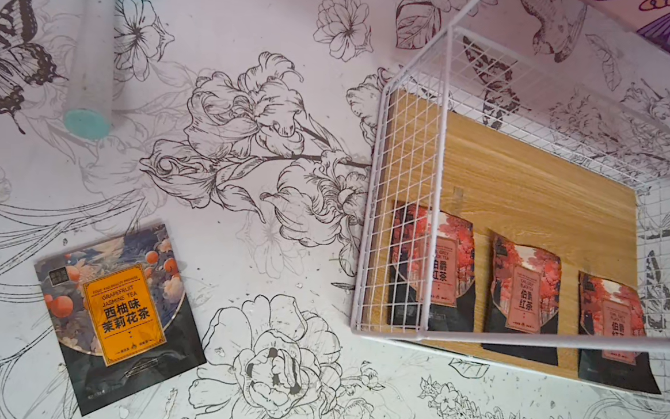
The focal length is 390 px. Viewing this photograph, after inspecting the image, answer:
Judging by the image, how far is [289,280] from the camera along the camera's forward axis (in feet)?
0.911

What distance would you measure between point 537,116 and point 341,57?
0.215m

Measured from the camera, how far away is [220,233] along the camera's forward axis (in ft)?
0.868

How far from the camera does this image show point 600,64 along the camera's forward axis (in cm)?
48.4

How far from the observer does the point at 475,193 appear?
0.353 metres

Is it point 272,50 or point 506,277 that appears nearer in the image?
point 272,50

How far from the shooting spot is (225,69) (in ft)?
0.966

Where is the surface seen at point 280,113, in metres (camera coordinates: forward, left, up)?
(0.305, 0.045, 0.069)

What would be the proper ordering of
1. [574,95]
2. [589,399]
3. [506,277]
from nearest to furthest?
[506,277]
[589,399]
[574,95]

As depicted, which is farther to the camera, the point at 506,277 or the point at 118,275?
the point at 506,277

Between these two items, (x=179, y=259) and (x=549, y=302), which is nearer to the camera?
(x=179, y=259)

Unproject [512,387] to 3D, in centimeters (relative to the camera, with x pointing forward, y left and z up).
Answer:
(33.9, -14.8, -14.2)

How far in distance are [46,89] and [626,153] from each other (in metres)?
0.552

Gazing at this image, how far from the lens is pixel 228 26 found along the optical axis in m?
0.304

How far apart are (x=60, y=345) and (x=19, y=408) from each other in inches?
1.48

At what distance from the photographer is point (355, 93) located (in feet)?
1.112

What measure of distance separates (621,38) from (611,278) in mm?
277

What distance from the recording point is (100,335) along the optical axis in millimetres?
216

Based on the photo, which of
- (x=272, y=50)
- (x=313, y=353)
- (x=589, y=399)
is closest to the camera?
(x=313, y=353)

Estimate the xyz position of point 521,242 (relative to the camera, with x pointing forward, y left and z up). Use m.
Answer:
(0.362, -0.161, -0.028)

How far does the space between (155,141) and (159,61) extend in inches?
2.27

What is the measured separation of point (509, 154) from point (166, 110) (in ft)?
0.978

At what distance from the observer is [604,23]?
0.503m
